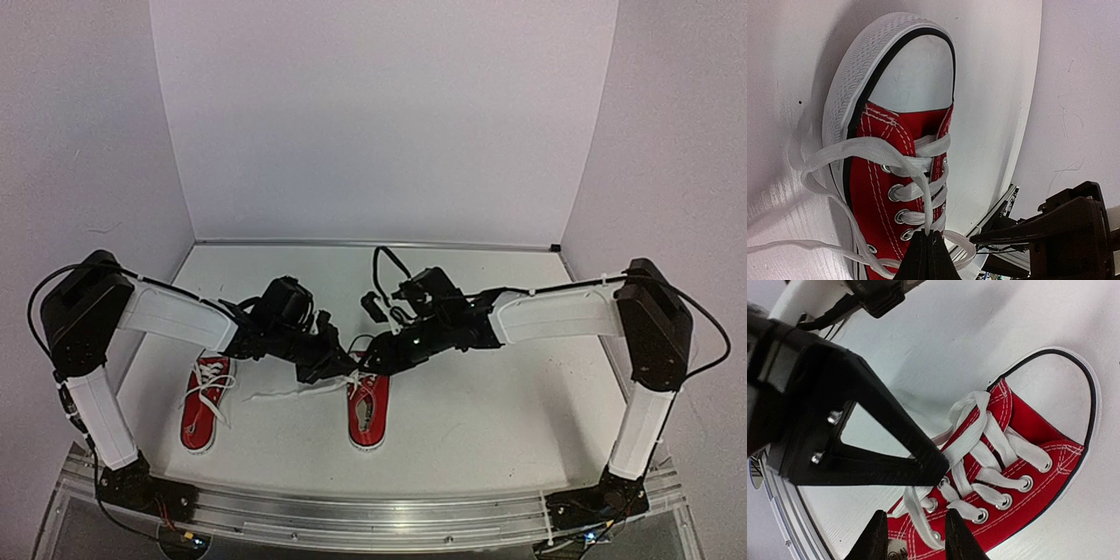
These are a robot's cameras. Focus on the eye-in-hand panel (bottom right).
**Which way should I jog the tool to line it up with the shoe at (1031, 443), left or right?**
Hmm, right.

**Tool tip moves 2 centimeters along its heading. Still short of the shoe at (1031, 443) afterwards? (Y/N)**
Y.

